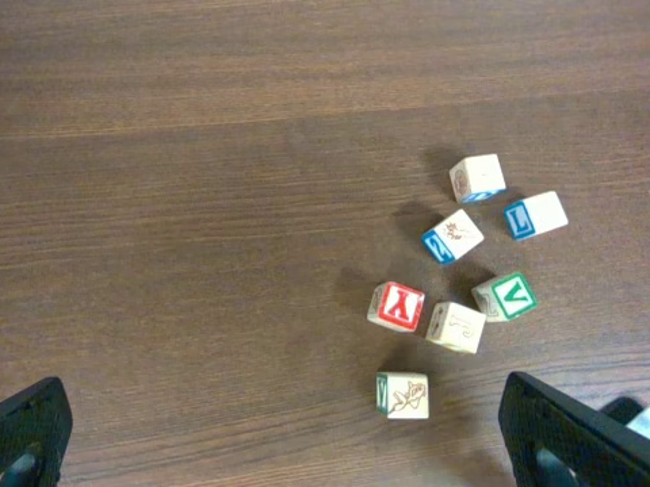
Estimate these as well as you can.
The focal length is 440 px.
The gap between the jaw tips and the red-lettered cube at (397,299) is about 25 centimeters.
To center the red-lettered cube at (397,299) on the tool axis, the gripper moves 8 centimeters right and 11 centimeters down.
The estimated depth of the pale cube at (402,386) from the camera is 32 centimeters.
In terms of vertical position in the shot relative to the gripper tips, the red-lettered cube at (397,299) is further up.
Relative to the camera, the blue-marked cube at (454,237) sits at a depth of 35 centimeters.
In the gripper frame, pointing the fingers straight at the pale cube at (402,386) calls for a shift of 8 centimeters right and 16 centimeters down.
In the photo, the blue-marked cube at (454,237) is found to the right of the gripper.
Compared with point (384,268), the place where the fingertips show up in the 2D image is lower.
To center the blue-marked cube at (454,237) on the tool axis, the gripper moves 13 centimeters right and 8 centimeters down.
